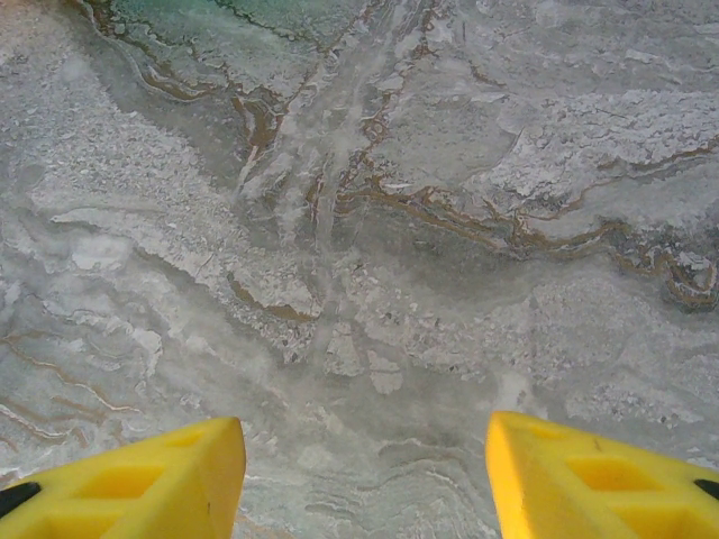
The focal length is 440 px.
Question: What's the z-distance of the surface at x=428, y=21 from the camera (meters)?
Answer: 0.203m

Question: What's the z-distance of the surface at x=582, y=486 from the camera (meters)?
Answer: 0.062m

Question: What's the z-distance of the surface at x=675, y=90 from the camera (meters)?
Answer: 0.190m

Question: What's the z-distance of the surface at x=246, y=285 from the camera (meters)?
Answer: 0.173m

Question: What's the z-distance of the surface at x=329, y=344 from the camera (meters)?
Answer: 0.166m

